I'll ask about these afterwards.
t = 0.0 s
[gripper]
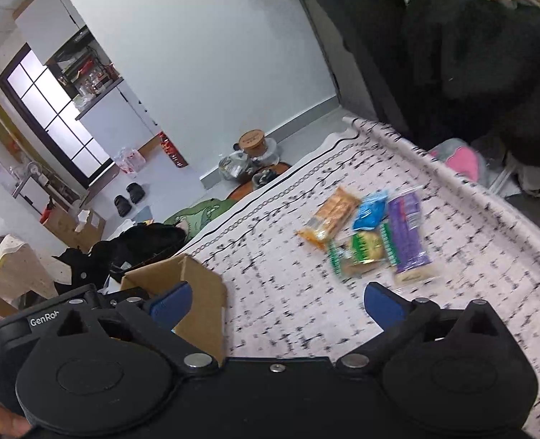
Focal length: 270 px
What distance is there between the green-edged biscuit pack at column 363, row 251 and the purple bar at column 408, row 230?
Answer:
The distance is about 61 millimeters.
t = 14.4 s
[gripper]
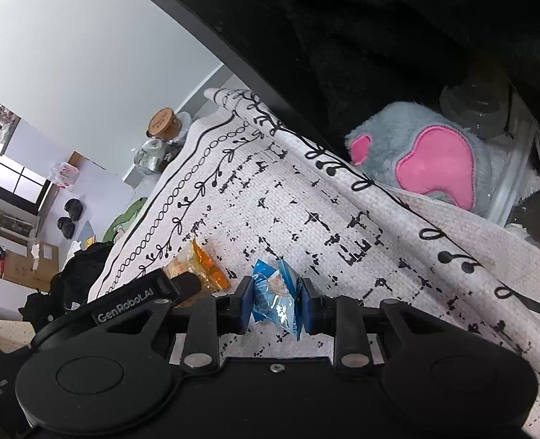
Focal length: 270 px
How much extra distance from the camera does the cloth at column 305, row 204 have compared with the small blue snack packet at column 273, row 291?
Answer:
Estimated 60 millimeters.
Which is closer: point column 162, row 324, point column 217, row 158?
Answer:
Point column 162, row 324 is closer to the camera.
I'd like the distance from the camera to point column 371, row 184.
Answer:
I'd say 126 millimeters.
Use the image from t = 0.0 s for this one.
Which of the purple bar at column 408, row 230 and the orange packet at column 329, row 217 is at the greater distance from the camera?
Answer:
That's the orange packet.
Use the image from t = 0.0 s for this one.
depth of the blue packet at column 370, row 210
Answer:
332 millimeters, roughly.
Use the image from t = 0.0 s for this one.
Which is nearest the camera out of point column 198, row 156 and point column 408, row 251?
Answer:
Pretty sure it's point column 408, row 251.
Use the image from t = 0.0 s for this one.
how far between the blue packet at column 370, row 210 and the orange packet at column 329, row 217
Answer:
Close to 57 millimeters.
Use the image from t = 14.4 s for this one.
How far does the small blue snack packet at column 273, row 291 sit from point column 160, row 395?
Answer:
Straight line: 94 millimeters.
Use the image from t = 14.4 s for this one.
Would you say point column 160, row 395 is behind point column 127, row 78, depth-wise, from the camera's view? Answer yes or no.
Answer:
No.
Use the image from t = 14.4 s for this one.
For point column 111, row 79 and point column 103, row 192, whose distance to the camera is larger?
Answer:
Point column 103, row 192 sits farther back.
